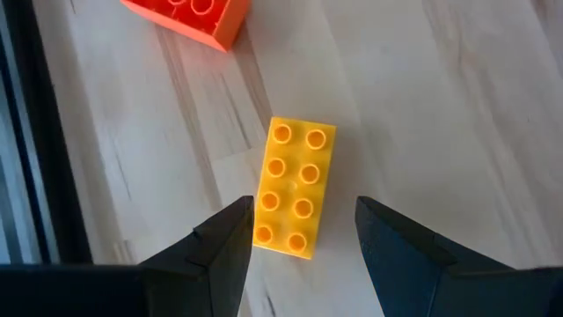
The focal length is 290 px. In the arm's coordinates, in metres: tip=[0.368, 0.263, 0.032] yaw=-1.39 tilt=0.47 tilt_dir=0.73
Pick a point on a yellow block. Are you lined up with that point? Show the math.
Yellow block: at (295, 187)
Spot straight below the gripper: (318, 204)
Error right in the image ≈ -0.011 m
Error up in the image ≈ 0.008 m
Image right, in the arm's axes = (cos(yaw), sin(yaw)) = (cos(-1.39), sin(-1.39)) = (0.180, -0.984)
Image up, in the arm's axes = (-sin(yaw), cos(yaw)) = (0.984, 0.180)
Move = error right × image right + error up × image up = -0.011 × (0.180, -0.984) + 0.008 × (0.984, 0.180) = (0.006, 0.012) m
Target = tip + move = (0.368, 0.263) + (0.006, 0.012) = (0.374, 0.275) m
Length of the move = √(0.006² + 0.012²) = 0.013 m
Lined up (within 0.02 m)? 0.013 < 0.02, so yes
